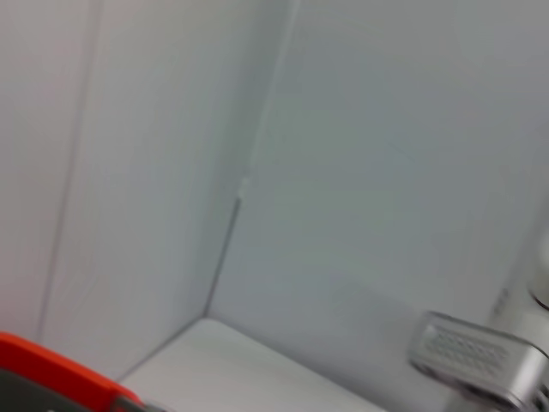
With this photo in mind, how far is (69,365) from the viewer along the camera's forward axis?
370 mm

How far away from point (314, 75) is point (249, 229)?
0.253 meters

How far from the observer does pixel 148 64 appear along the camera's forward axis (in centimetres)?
46.4

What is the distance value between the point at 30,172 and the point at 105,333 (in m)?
0.250

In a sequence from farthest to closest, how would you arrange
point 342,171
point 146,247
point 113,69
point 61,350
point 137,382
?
1. point 342,171
2. point 137,382
3. point 146,247
4. point 61,350
5. point 113,69

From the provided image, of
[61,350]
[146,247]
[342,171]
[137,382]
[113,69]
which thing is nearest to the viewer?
[113,69]

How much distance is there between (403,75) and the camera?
715 mm

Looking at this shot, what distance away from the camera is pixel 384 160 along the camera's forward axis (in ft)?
2.448

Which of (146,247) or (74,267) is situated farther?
(146,247)

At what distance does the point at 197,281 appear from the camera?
76.9cm

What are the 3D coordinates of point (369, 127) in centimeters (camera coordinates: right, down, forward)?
(14.2, -11.6, 74.2)

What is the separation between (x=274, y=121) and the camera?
77.3cm

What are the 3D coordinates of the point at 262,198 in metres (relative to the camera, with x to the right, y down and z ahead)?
(-0.009, -0.017, 0.803)

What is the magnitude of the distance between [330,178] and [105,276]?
370mm

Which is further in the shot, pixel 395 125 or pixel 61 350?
pixel 395 125

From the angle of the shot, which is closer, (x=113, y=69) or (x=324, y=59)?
(x=113, y=69)

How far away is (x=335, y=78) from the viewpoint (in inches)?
29.06

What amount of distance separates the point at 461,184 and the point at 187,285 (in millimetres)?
407

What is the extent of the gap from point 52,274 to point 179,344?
356 millimetres

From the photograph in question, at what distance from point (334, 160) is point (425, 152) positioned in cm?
12.7

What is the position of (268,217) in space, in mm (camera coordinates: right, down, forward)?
(0, 12, 807)

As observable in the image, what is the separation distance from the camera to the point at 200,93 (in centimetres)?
56.9

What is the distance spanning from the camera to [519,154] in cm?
70.2
